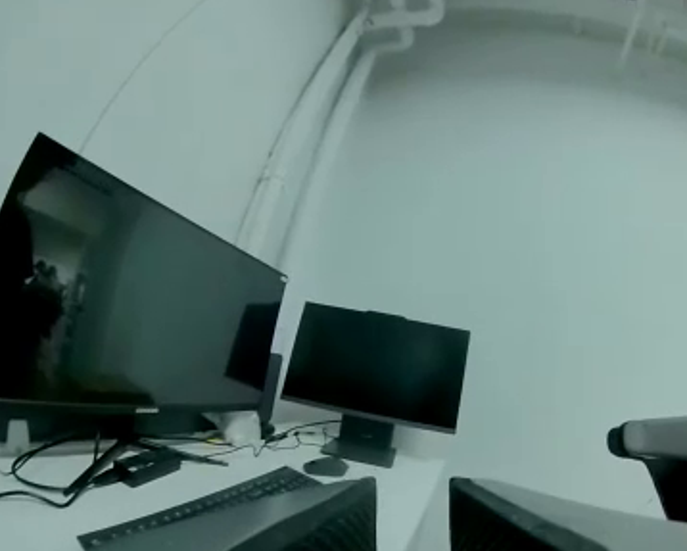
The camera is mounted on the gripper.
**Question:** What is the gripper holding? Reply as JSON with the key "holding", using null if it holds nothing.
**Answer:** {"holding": null}

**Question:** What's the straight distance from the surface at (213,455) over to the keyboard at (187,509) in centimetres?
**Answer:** Around 28.2 centimeters, point to point.

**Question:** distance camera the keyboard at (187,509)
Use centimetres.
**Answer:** I'd say 30.3 centimeters.

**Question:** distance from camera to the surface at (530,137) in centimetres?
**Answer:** Depth: 125.8 centimeters.

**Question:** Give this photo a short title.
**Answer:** White desk with computer equipment

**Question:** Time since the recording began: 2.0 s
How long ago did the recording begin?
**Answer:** The recording began 2.0 s ago.

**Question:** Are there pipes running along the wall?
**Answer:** Yes, pale pipes run up the wall behind the desk.

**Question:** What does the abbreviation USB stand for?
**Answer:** Universal Serial Bus

